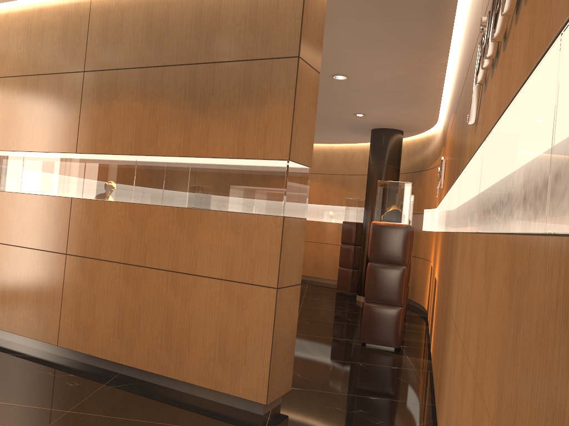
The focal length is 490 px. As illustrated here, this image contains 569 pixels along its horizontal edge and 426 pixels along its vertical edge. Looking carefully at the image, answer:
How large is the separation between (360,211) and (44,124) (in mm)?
6833

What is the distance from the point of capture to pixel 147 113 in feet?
13.5

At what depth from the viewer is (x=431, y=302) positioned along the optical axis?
673cm

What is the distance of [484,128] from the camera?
2147 mm

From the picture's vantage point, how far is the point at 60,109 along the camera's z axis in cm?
458

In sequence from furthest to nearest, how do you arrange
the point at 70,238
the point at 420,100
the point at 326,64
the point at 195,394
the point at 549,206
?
the point at 420,100 → the point at 326,64 → the point at 70,238 → the point at 195,394 → the point at 549,206

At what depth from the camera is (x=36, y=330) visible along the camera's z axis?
4569mm

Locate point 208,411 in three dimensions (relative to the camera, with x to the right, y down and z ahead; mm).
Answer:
(-549, 1430, 3538)

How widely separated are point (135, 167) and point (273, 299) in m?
1.66

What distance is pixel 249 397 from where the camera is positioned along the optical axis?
3.56m

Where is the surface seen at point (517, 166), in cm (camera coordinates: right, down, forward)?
(62, -12, 131)

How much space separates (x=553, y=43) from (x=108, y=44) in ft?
13.4

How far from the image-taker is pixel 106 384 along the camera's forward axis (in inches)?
153

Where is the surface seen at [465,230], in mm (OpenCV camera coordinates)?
(981, 95, 2672)

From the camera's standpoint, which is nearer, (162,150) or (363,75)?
(162,150)

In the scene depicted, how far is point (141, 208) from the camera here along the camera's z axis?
13.4 ft

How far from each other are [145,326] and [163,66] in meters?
2.14

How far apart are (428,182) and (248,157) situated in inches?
245

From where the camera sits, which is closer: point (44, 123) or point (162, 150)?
point (162, 150)

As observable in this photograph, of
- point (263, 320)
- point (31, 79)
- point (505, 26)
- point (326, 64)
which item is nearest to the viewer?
point (505, 26)

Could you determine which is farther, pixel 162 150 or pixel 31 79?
pixel 31 79

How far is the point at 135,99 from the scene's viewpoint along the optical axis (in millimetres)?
4180

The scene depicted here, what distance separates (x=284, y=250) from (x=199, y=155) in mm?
1030
